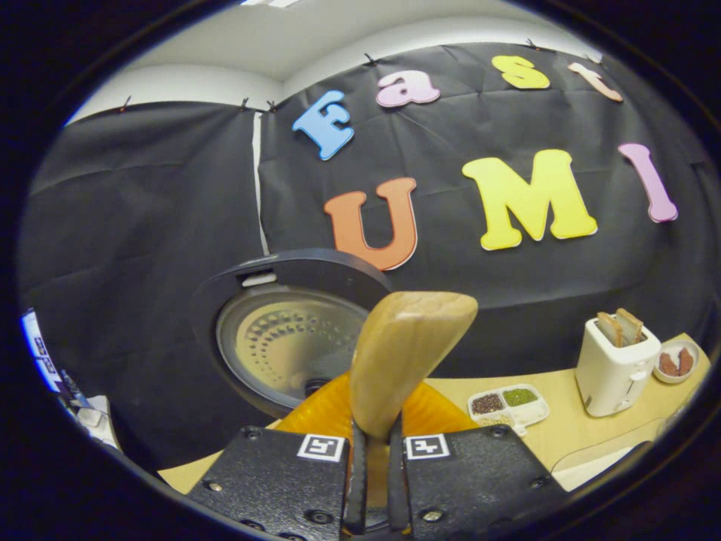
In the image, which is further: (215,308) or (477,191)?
(477,191)

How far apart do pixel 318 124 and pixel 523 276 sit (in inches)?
35.81

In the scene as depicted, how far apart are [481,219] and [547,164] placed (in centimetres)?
30.6

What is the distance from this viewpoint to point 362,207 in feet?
2.338

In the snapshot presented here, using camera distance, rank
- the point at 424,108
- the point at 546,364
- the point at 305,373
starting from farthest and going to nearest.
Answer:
the point at 424,108
the point at 546,364
the point at 305,373

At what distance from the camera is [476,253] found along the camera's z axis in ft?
1.961

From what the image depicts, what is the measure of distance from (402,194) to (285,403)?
2.144 feet

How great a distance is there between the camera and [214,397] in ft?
2.387

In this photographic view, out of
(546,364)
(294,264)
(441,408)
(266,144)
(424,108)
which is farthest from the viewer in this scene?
(266,144)

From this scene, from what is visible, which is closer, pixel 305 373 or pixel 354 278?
pixel 354 278

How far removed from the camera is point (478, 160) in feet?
1.896

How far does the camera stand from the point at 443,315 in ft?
0.232

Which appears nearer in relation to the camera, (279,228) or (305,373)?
(305,373)

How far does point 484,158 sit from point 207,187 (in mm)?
1068

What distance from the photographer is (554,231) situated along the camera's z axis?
1.581 ft

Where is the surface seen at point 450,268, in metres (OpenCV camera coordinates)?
(0.247, -0.007, 0.629)

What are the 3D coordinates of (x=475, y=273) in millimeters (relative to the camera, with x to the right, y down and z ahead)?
(313, 7, 599)

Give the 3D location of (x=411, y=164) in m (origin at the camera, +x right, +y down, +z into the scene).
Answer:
(0.154, -0.371, 0.659)

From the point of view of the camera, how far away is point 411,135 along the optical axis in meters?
0.653

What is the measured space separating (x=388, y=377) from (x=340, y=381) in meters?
0.056

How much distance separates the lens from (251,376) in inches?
8.19

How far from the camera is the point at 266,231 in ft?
2.728

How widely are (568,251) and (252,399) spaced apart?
2.475ft
